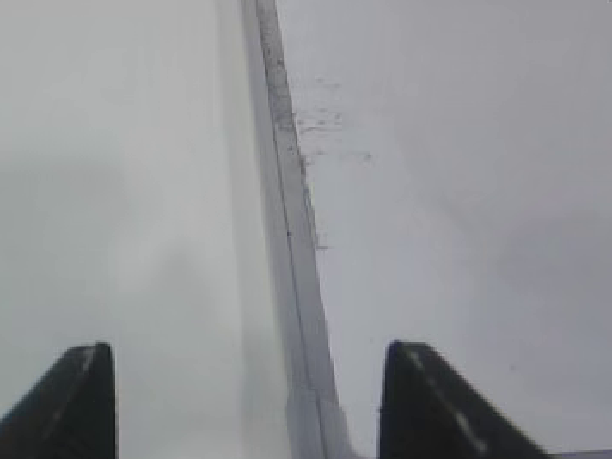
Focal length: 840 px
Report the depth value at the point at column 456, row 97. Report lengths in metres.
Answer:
0.420
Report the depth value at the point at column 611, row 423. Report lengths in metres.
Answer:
0.329
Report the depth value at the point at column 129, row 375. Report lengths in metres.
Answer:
0.331
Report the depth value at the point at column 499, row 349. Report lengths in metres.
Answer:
0.342
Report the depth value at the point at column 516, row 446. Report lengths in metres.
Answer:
0.093
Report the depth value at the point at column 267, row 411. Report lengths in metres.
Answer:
0.327
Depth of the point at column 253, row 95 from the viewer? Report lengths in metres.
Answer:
0.420
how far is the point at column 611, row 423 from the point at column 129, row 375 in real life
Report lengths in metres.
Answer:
0.181
